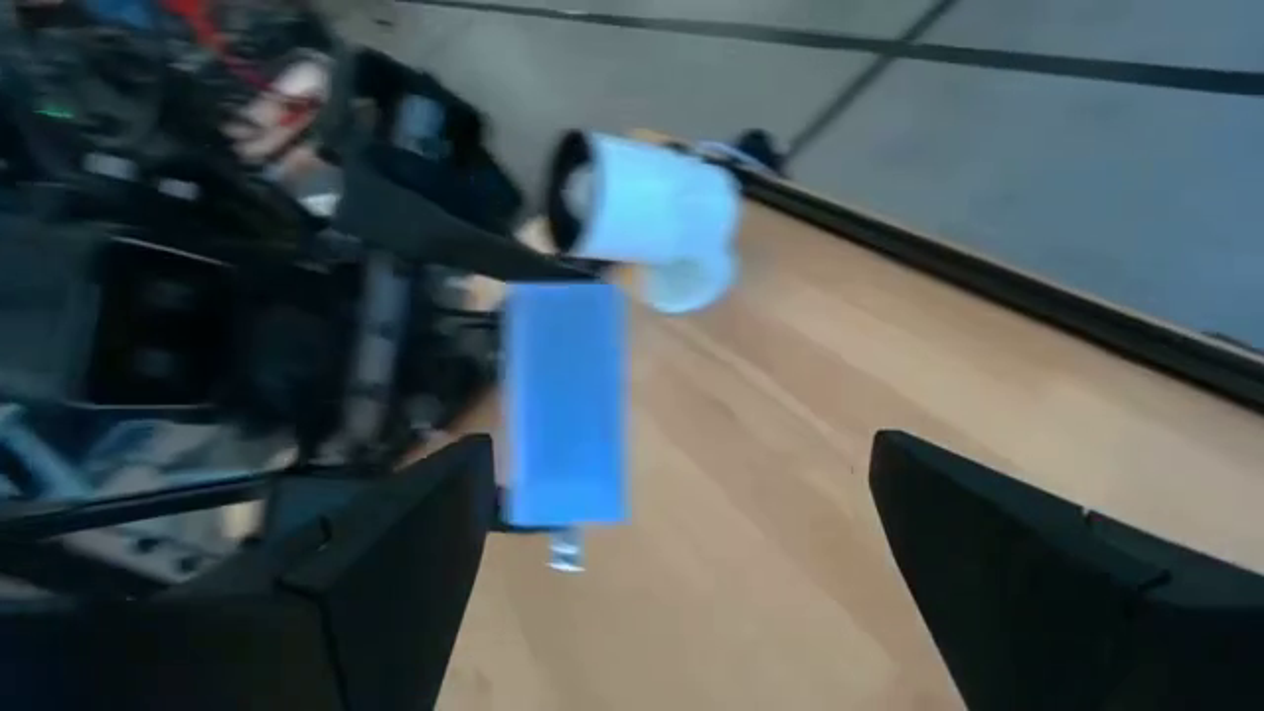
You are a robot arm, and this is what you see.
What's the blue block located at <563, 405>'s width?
I'd estimate 2.8 cm.
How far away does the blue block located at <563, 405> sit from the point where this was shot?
Estimated at 14.9 cm.
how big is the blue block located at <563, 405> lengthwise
About 5.5 cm, I think.
